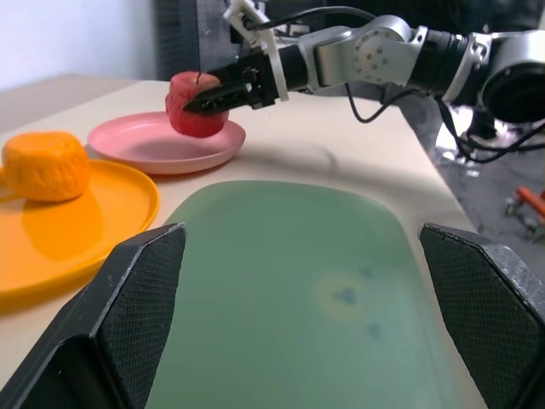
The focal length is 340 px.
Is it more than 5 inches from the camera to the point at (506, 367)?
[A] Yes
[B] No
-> B
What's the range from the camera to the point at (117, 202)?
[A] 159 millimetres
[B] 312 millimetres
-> B
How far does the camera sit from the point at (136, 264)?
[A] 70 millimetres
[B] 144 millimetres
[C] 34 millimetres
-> A
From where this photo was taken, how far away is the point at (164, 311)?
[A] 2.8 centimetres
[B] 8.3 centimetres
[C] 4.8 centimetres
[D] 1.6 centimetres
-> B
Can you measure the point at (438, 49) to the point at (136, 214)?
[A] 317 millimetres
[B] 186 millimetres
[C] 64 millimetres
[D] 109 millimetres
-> A
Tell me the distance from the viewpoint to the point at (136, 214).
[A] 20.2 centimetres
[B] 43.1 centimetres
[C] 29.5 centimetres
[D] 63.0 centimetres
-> C
